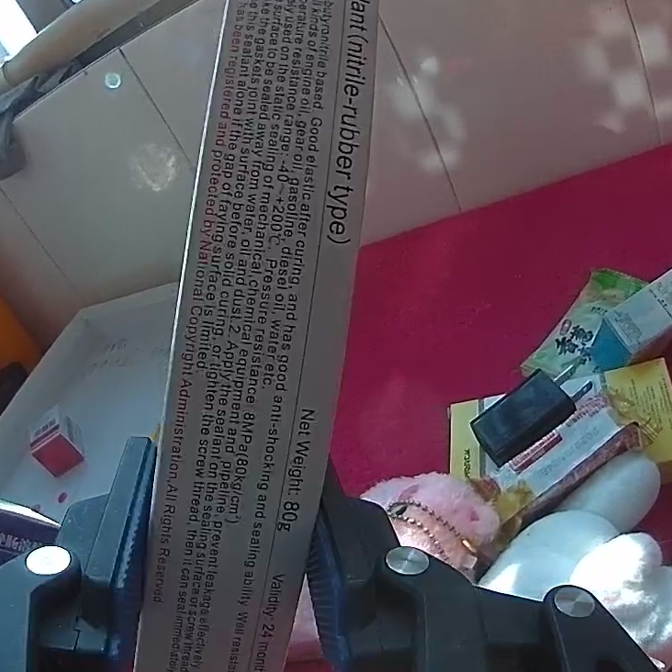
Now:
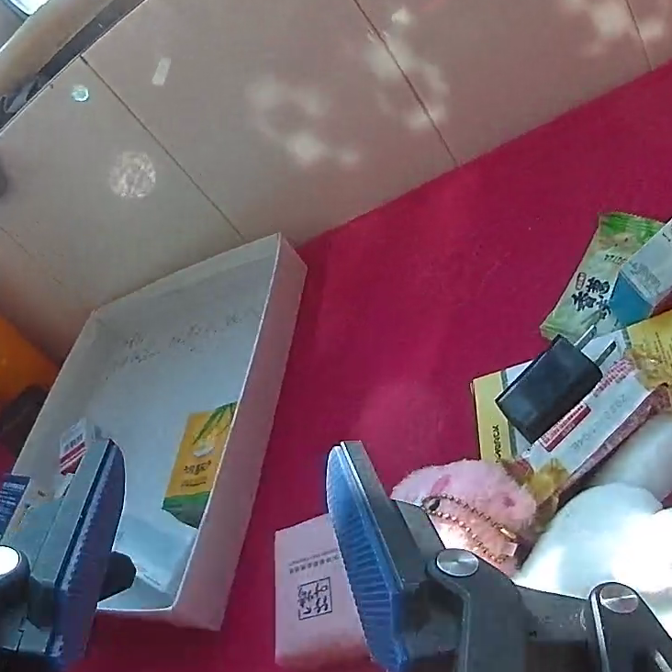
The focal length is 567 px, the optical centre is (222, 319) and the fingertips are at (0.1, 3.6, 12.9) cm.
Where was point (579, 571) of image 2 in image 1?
[536, 584]
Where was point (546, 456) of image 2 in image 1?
[514, 478]
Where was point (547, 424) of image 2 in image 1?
[518, 448]
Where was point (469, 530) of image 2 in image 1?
[432, 536]
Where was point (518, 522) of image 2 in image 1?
[480, 537]
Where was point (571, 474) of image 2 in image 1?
[537, 497]
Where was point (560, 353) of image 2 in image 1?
[538, 385]
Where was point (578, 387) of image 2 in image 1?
[552, 417]
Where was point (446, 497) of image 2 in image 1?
[413, 503]
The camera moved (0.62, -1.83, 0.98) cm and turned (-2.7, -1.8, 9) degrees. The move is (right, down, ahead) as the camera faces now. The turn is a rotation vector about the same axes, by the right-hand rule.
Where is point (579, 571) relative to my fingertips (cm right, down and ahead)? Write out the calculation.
Same point in image 1: (536, 584)
Lens distortion: too large to triangulate
Depth by eye ≈ 14.8 cm
Right of the camera ≈ 11.9 cm
Down from the camera ≈ 8.4 cm
Offset = (right, down, depth) − fingertips = (11.9, 8.4, 14.8) − (0.1, 3.6, 12.9) = (11.8, 4.8, 1.9) cm
If I closed now, would that point be between the fingertips? no
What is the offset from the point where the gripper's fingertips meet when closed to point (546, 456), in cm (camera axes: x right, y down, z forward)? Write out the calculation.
Same point in image 1: (514, 478)
Lens distortion: too large to triangulate
Depth by eye ≈ 19.0 cm
Right of the camera ≈ 12.6 cm
Down from the camera ≈ 5.3 cm
Offset = (right, down, depth) − fingertips = (12.6, 5.3, 19.0) − (0.1, 3.6, 12.9) = (12.5, 1.7, 6.1) cm
If I closed now, would that point be between the fingertips? no
